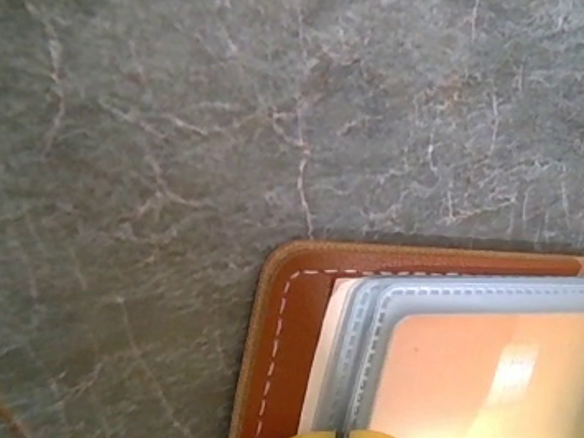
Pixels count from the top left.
Q: The card holder near (262, 372) from the point at (10, 254), distance in millimetres?
A: Approx. 35 millimetres
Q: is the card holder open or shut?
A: It's open, with the clear sleeves inside showing.
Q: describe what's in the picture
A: A brown stitched card holder with clear plastic sleeves lies open on a grey veined stone-look surface, with yellow gripper tips just visible at the bottom edge.
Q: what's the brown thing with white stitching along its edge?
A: a leather card holder or wallet
